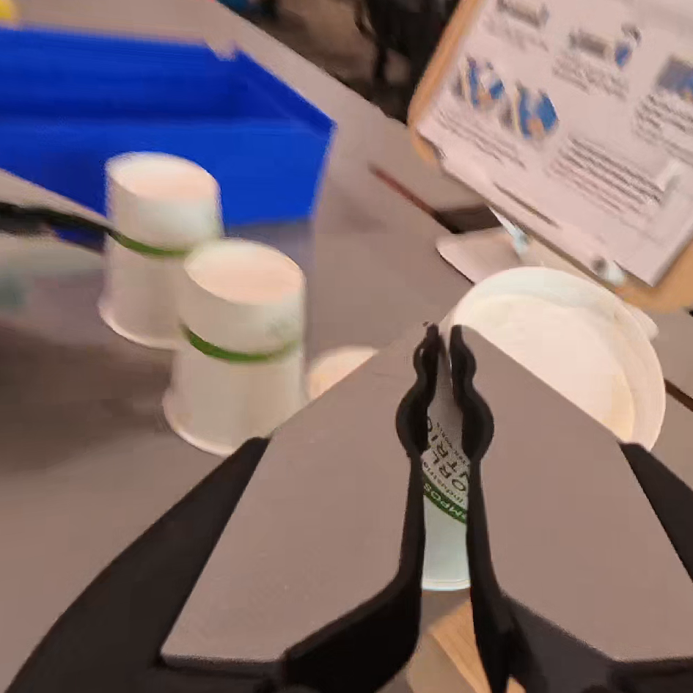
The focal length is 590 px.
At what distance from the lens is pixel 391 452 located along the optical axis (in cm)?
9.3

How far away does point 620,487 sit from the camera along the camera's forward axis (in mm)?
79

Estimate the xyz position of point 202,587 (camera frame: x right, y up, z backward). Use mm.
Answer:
(-16, -30, -73)

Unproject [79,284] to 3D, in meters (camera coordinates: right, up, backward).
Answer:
(-0.196, 0.043, -0.504)

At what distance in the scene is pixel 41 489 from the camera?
35.3 centimetres

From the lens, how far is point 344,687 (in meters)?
0.07

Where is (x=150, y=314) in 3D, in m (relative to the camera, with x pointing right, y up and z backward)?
(-0.132, 0.019, -0.454)

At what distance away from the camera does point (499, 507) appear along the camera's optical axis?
79 millimetres

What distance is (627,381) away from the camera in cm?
14.9

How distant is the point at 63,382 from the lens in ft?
1.38

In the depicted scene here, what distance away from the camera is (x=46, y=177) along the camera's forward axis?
19.70 inches

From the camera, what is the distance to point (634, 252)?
17.25 inches
